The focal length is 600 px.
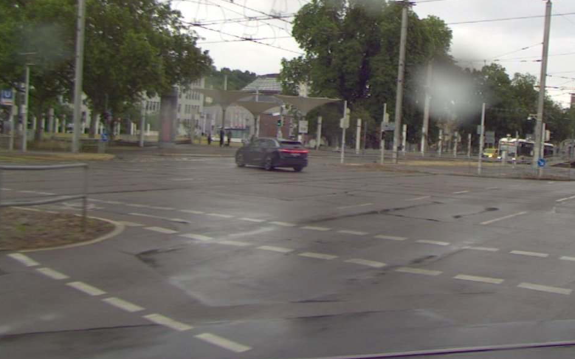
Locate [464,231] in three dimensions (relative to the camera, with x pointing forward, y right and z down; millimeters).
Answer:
(9701, 2915, 818)

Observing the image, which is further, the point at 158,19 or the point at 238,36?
the point at 158,19

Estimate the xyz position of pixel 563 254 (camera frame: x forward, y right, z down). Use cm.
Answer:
(783, 372, 98)

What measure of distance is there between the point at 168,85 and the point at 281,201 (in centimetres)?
3493

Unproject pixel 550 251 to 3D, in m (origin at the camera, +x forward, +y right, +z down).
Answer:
(8.09, 3.65, 0.97)

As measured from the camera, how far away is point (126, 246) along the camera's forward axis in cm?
790

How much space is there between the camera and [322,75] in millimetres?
76843

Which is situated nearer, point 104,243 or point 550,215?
point 104,243

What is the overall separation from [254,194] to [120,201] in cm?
353

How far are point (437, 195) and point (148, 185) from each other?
7.82 metres

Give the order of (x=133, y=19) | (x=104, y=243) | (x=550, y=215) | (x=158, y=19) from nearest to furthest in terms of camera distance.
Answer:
(x=104, y=243)
(x=550, y=215)
(x=133, y=19)
(x=158, y=19)

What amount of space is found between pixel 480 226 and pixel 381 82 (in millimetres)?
68408

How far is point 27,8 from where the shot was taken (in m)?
45.3

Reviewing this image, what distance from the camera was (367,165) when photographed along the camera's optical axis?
34137 millimetres

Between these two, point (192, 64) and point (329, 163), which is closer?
point (329, 163)

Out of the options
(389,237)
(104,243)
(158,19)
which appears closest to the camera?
(104,243)

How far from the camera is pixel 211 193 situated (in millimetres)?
14895

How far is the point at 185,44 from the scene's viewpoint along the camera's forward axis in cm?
4883

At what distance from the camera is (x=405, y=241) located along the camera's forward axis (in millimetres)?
8584

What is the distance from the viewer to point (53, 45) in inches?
1667

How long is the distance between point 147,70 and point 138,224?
37.7 m

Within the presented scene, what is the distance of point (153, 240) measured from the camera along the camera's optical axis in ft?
27.5

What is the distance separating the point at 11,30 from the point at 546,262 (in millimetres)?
41310
